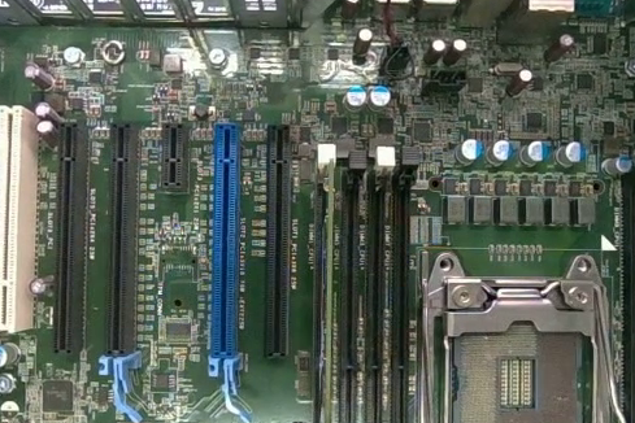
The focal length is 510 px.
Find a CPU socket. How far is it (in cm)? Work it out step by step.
Pixel: (523, 414)
Opposite edges: (418, 379), (615, 384)
Apparent size = √((615 - 418)² + (384 - 379)²) = 197 px
True size ≈ 7.7 cm
Distance = focal length · true size / apparent size = 510 · 7.7 / 197 = 19.9 cm
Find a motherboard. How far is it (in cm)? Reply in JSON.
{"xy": [257, 232], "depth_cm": 20.5}
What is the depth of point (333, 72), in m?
0.207
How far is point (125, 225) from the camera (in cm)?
20.2
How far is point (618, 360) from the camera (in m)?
0.204
